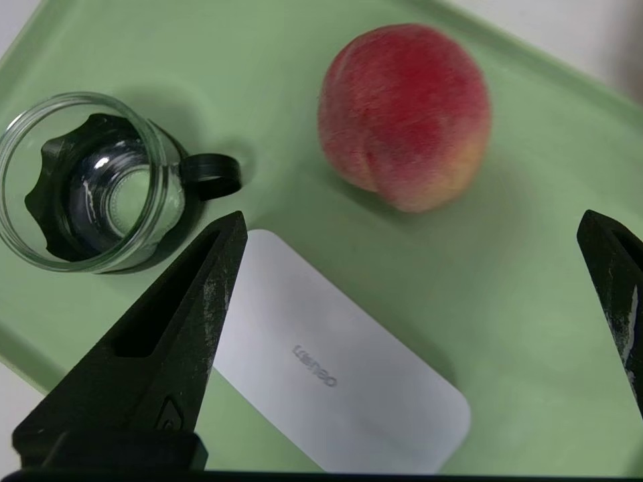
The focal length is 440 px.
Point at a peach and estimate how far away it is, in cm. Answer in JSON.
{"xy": [404, 119], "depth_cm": 15.4}
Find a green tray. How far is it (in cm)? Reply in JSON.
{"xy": [463, 273], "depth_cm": 21.1}
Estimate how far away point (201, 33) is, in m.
0.241
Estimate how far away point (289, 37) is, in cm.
23.6
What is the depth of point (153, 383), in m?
0.067
